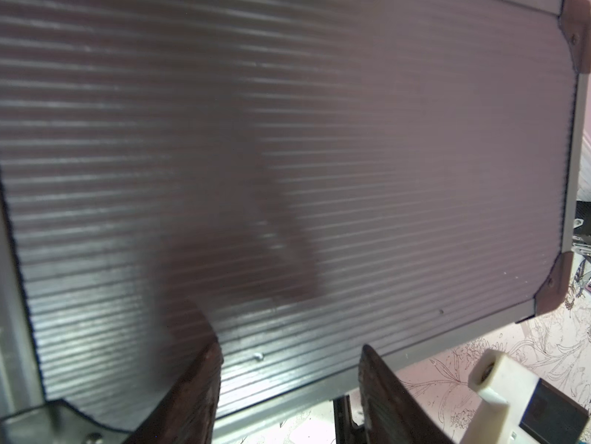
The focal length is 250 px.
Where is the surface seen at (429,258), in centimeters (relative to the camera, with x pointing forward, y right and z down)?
(13.5, 7.1, 1.8)

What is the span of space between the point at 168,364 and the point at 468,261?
0.161 meters

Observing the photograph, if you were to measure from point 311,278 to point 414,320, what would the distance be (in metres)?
0.069

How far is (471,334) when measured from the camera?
0.526 ft

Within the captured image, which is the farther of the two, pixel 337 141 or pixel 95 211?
pixel 337 141

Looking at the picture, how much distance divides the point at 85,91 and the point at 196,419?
9.6cm

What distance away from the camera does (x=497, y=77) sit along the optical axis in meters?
0.134

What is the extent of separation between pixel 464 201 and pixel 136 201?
15.5cm

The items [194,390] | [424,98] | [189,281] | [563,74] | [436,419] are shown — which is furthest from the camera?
[436,419]

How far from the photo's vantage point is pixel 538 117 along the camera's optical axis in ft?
0.495

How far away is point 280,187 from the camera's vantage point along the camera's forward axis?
0.099 meters

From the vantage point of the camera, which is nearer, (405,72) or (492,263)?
(405,72)

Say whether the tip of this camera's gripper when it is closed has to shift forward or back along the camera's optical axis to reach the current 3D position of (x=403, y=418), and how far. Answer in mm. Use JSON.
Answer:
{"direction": "back", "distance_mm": 33}

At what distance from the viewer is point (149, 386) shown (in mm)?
95

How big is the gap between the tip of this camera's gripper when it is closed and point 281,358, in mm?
20

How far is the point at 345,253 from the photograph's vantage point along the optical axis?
117 millimetres

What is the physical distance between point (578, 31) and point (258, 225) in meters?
0.223

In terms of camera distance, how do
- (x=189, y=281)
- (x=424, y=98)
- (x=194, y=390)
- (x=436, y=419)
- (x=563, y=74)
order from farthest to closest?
(x=436, y=419) → (x=563, y=74) → (x=424, y=98) → (x=189, y=281) → (x=194, y=390)

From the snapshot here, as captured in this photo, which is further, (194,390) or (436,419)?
(436,419)

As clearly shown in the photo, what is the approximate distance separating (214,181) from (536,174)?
0.194m

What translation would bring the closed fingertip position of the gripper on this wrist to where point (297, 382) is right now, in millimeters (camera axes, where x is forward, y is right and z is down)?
(21, 2, 21)

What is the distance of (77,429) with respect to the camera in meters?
0.087

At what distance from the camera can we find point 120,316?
8.7 cm

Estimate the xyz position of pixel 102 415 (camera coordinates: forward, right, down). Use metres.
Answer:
(0.090, -0.070, 0.066)

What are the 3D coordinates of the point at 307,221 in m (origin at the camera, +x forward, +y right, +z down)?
(0.106, 0.005, 0.000)

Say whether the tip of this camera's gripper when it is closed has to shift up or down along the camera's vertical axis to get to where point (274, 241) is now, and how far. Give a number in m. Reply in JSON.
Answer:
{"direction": "up", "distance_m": 0.041}

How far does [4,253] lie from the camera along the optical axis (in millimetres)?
70
